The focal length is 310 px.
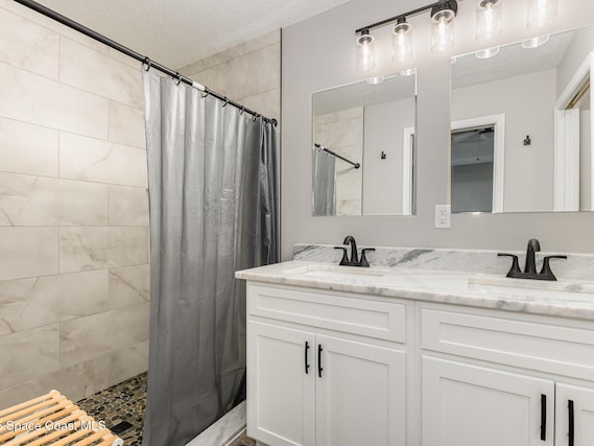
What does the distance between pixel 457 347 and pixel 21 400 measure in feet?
7.34

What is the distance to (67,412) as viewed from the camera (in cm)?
97

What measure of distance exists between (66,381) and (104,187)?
48.5 inches

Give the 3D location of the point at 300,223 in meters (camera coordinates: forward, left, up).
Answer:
(2.04, -0.02, 0.00)

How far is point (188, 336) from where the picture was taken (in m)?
1.60

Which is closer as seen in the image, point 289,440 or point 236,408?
point 289,440

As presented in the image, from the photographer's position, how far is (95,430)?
899 millimetres

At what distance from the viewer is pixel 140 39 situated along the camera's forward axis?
219 centimetres

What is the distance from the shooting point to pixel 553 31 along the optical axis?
1.37 metres

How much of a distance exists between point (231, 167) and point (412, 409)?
4.75ft

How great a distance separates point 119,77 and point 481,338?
2.63 metres

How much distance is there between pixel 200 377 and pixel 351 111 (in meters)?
1.72

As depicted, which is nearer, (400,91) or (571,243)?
(571,243)

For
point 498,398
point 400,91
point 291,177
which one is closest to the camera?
point 498,398

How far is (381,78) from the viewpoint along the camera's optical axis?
1.77m

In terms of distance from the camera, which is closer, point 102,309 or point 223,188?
point 223,188

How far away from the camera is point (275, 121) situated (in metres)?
2.07

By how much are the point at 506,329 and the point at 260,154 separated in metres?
1.52

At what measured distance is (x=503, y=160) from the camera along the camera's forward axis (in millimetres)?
1471

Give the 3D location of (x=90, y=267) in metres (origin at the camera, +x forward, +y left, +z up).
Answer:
(2.04, 1.34, -0.29)

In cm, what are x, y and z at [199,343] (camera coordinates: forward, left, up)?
(166, 52, -64)

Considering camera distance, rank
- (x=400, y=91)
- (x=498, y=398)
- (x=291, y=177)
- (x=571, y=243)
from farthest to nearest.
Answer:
(x=291, y=177), (x=400, y=91), (x=571, y=243), (x=498, y=398)

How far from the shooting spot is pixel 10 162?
5.53ft
